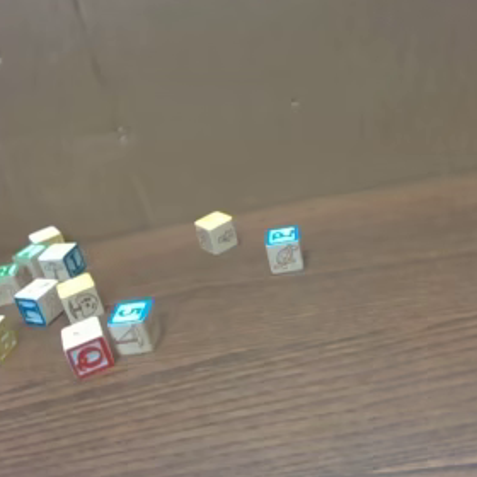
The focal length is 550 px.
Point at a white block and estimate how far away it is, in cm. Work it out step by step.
Pixel: (217, 234)
Edge pixels: (209, 213), (222, 252)
Apparent size = sqrt((222 - 209)**2 + (252 - 213)**2) = 41 px
Real size ~ 4.0 cm
Depth = focal length * real size / apparent size = 550 * 4.0 / 41 = 53.7 cm
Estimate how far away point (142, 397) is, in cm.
38.5
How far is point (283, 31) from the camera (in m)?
0.546
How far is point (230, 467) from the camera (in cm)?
31.6
